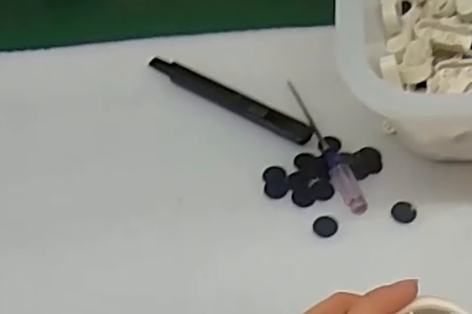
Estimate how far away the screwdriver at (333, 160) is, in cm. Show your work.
Opposite edges: (290, 81), (361, 214)
Real size across the view ≈ 9.7 cm
Size in pixels = √((361 − 290)² + (214 − 81)²) = 151 px
Focal length ≈ 630 px
Depth = focal length × real size / size in pixels = 630 × 9.7 / 151 = 40.5 cm
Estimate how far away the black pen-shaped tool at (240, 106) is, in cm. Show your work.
Opposite edges: (149, 62), (311, 138)
Real size across the view ≈ 12.2 cm
Size in pixels = √((311 − 149)² + (138 − 62)²) = 179 px
Depth = focal length × real size / size in pixels = 630 × 12.2 / 179 = 42.9 cm
